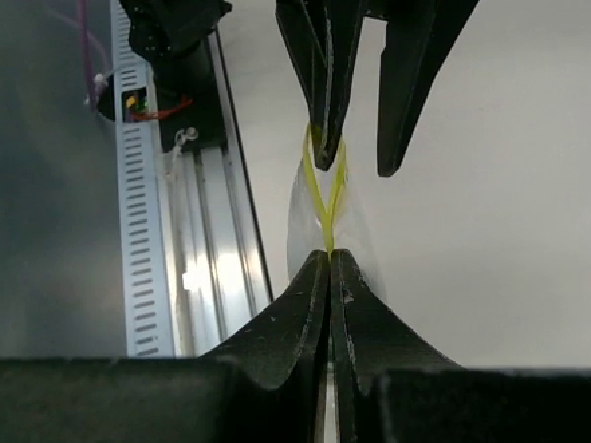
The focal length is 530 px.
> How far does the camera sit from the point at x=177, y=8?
Approximately 491 millimeters.
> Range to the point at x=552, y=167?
Approximately 534 millimeters.
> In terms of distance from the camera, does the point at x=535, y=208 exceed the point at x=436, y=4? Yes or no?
Yes.
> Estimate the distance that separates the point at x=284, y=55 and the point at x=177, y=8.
Approximately 179 millimeters.
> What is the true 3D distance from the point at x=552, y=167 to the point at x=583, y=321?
Approximately 168 millimeters.
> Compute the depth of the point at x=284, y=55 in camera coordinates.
Approximately 641 millimeters.
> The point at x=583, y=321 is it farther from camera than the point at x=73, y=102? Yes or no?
No.
